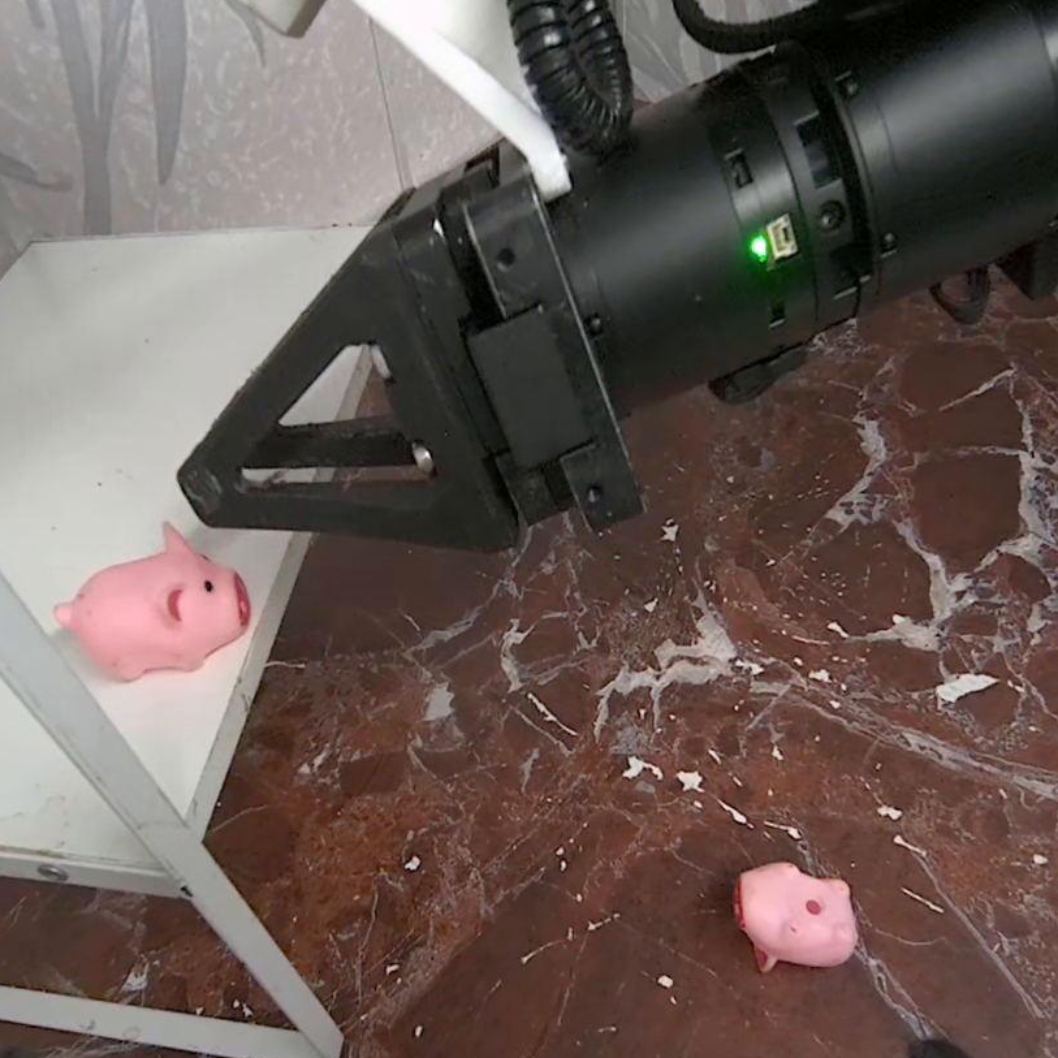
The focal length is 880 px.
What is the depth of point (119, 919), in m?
0.388
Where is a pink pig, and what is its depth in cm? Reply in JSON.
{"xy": [159, 609], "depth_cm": 23.9}
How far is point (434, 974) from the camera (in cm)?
35.5
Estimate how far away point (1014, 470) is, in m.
0.474
